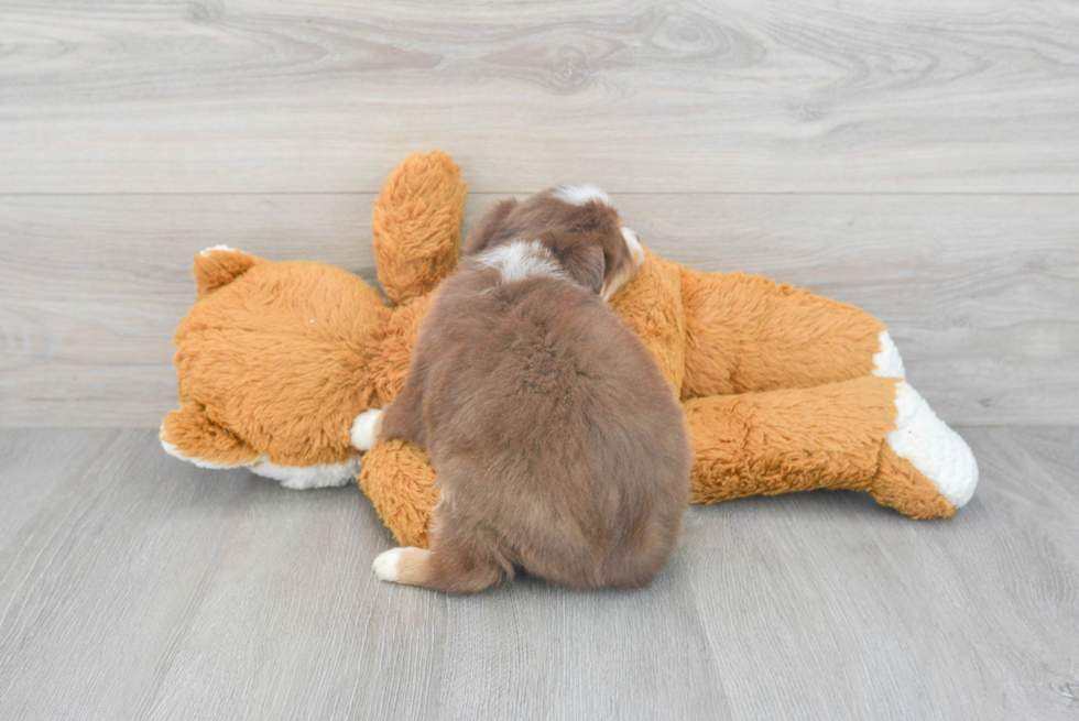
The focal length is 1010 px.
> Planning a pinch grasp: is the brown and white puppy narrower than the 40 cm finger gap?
yes
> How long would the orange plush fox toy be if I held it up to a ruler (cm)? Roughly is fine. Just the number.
63
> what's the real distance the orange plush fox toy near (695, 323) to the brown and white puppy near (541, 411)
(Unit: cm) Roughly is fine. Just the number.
23
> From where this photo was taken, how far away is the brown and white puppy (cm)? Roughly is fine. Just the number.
66
